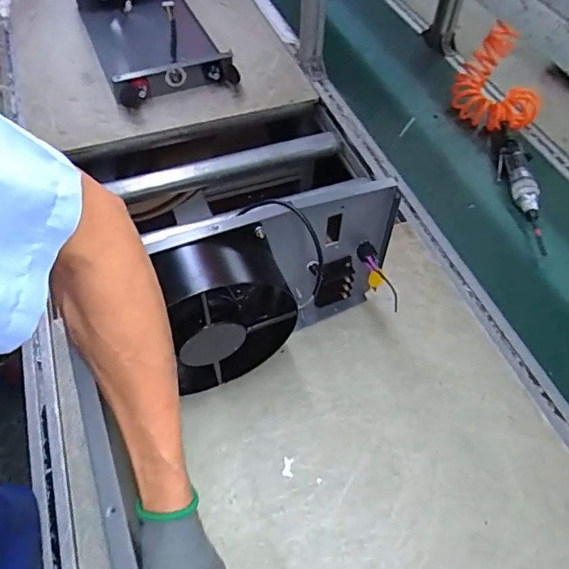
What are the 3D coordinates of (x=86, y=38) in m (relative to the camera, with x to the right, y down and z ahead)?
(-0.474, -0.588, 1.192)

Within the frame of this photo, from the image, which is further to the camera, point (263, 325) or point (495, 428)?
point (495, 428)

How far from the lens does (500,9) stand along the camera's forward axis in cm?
58.5

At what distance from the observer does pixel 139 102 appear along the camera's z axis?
39.62 inches

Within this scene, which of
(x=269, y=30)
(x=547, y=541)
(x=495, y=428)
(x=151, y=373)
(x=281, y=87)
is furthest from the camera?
(x=269, y=30)

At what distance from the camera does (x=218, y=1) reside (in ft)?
4.313

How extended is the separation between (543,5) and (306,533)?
62.4 centimetres

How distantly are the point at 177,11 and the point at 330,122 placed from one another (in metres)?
0.552

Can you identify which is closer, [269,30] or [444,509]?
[444,509]

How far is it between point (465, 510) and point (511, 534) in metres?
0.054

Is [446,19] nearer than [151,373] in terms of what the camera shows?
No

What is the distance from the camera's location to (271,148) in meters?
1.014

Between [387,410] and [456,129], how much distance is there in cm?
62.0

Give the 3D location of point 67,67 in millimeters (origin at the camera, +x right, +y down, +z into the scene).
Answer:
(-486, -486, 1116)

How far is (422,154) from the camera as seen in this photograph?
96.9 cm

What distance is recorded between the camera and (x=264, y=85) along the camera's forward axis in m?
1.094

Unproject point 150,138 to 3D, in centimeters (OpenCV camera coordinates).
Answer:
(-27.9, -30.5, 104.1)

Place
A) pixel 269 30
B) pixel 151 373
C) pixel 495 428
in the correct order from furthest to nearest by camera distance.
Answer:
pixel 269 30
pixel 495 428
pixel 151 373

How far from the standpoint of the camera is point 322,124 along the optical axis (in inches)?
41.38

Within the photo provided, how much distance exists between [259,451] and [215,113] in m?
0.705

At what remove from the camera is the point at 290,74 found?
109.0cm

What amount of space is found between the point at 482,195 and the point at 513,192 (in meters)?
0.051

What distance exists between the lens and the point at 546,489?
0.595 metres
